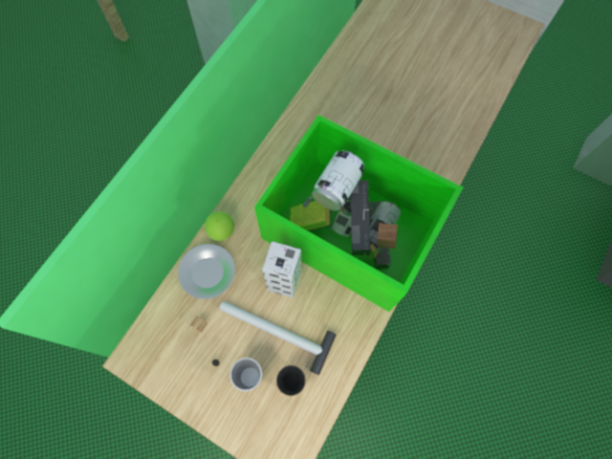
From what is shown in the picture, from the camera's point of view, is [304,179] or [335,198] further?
[304,179]

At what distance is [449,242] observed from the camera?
84.74 inches

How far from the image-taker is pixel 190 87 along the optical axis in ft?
3.883

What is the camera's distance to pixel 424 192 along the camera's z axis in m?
1.236

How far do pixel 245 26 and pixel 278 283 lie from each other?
0.682 metres

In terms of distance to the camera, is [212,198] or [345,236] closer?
[345,236]

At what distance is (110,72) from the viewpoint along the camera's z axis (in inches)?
97.27

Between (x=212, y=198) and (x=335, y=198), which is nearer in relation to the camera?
(x=335, y=198)

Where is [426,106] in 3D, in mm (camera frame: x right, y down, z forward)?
(375, -381, 1488)

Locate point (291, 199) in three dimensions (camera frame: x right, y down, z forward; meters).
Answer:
(-0.042, -0.086, 1.355)

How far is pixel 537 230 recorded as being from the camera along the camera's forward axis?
2176 millimetres

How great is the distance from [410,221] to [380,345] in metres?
0.815

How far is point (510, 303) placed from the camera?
205.7cm

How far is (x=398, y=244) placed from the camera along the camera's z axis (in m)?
1.323

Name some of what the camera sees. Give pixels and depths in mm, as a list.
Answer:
- plate (206, 271): 1289 mm
- jar (338, 180): 1139 mm
- sponge (311, 216): 1273 mm
- hammer (287, 336): 1208 mm

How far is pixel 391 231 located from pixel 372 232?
0.215 ft

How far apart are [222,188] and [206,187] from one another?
13.3cm

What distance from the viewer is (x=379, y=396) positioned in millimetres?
1917
